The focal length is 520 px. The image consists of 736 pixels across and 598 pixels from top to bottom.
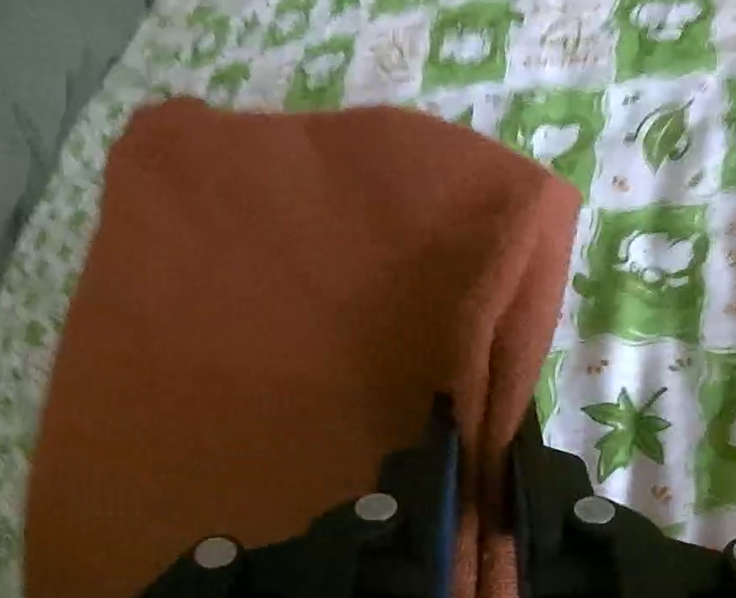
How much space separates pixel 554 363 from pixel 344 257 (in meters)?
0.069

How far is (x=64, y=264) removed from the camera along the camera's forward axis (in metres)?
0.364

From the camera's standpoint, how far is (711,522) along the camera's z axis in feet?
0.338

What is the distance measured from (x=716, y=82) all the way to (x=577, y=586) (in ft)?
0.547

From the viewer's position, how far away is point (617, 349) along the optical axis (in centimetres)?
13.9

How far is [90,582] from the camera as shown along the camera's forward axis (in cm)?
15.5

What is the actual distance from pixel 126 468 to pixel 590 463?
15.3 centimetres

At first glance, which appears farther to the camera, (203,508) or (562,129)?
(562,129)

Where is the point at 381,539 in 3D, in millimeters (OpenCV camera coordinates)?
(1, 37, 74)

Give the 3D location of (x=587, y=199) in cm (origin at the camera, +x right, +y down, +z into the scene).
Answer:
(7.3, -3.4, 16.1)

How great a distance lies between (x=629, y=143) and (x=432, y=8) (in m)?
0.118

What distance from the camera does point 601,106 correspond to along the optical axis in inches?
6.48

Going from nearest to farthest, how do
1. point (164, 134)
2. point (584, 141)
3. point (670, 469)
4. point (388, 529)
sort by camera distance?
point (388, 529) < point (670, 469) < point (584, 141) < point (164, 134)

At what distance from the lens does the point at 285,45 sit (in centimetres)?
27.0

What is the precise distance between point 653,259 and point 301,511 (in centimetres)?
12.6

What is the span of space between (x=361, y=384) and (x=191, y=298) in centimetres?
7.8

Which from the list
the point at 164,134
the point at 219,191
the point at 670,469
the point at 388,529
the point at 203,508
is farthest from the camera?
the point at 164,134

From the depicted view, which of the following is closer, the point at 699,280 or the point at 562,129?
the point at 699,280

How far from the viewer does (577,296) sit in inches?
6.00

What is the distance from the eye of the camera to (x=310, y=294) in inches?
5.83

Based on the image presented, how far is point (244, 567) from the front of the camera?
71 mm

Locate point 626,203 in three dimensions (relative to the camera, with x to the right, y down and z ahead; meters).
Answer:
(0.083, -0.031, 0.153)

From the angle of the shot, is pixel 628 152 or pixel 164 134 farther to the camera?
pixel 164 134
